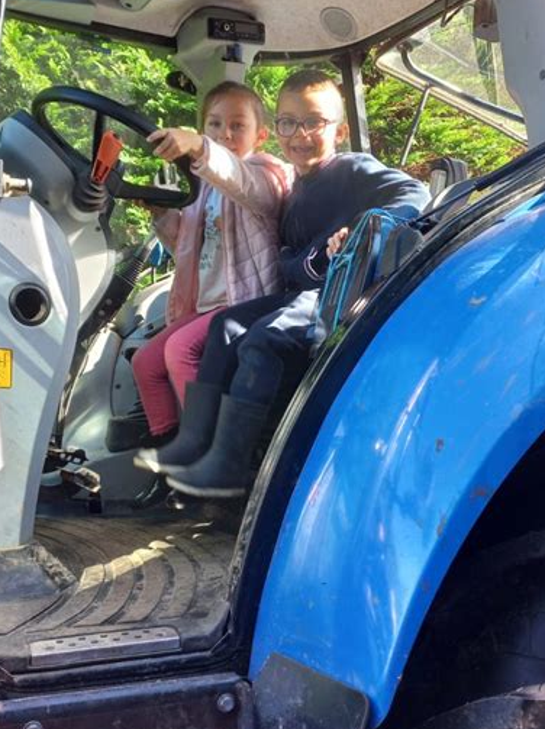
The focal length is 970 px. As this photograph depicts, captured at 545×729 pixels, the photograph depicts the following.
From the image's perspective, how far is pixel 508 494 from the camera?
158cm

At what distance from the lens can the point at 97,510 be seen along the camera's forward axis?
268 cm

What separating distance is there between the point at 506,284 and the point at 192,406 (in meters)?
1.12

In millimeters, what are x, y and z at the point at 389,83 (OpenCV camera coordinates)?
(445, -1072, 3702)

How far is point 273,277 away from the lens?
9.07ft

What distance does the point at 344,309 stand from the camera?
1.75 m

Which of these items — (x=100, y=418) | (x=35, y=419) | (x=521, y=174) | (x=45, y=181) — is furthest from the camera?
(x=100, y=418)

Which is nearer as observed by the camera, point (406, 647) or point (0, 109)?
point (406, 647)

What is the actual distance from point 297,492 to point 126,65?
259 cm

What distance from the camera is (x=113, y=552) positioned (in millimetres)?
2103

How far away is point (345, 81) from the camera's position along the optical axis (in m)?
3.43

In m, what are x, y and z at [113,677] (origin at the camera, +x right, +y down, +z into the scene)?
(-0.24, 0.47, 1.47)

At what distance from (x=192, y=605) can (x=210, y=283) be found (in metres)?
1.30

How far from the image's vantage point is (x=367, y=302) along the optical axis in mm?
1579

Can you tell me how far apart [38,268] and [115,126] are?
0.74 metres

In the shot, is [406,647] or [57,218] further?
[57,218]

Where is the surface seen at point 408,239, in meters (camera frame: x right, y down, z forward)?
(0.22, -0.21, 1.61)

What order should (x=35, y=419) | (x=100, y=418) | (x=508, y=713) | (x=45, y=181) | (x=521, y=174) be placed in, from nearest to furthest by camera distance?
(x=508, y=713) < (x=521, y=174) < (x=35, y=419) < (x=45, y=181) < (x=100, y=418)

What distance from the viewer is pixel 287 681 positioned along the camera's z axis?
144 cm

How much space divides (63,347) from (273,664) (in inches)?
34.6

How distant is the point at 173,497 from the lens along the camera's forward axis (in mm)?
2619

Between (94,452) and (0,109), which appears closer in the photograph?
(94,452)

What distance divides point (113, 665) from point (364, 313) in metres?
0.67
